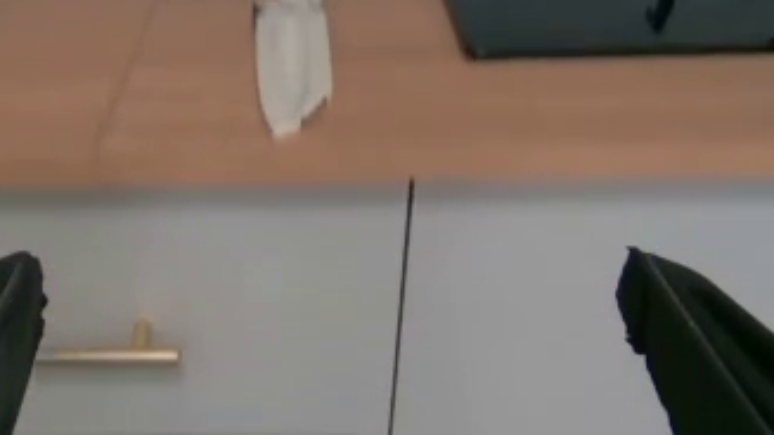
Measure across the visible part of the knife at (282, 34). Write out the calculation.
Actual size ≈ 4.2 cm
Opposite edges: (255, 36), (328, 31)
Apparent size = √((328 − 255)² + (36 − 31)²) = 73 px
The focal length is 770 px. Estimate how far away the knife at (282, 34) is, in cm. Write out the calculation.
Depth = focal length × actual size / apparent size = 770 × 4.2 / 73 = 44.3 cm
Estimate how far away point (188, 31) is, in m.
0.47
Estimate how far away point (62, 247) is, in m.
0.42
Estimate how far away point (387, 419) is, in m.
0.53
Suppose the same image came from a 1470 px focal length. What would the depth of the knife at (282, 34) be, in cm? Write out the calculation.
Depth = focal length × actual size / apparent size = 1470 × 4.2 / 73 = 84.6 cm
